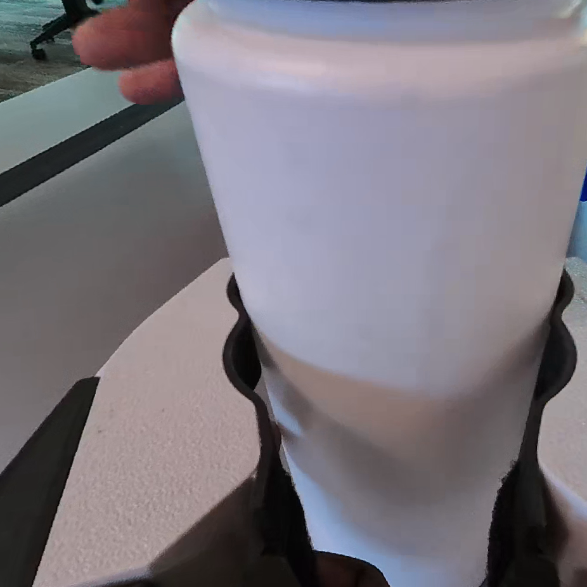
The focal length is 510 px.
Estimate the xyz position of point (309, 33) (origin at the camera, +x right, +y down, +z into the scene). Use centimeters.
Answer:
(0.3, -3.0, 6.0)

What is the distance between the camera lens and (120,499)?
0.244 feet

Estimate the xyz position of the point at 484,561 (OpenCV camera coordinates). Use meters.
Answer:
(0.058, 0.081, 0.144)

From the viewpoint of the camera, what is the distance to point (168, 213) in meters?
0.416

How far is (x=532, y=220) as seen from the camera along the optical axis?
70mm

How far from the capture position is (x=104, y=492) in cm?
7.6

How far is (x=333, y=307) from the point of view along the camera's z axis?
81 mm

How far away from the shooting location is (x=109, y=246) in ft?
1.278

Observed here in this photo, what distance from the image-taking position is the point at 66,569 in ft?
0.220

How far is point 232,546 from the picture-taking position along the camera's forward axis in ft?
0.234

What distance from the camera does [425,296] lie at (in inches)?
2.97

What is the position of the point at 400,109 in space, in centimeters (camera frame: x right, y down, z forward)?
(1.3, -2.2, 5.9)
